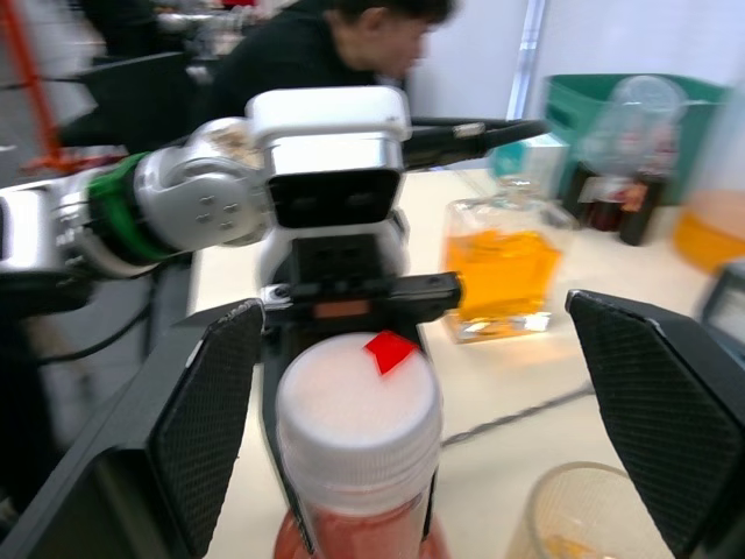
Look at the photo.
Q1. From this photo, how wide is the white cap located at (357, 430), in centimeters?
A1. 3.3 centimeters.

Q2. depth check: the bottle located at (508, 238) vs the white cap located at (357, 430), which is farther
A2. The bottle.

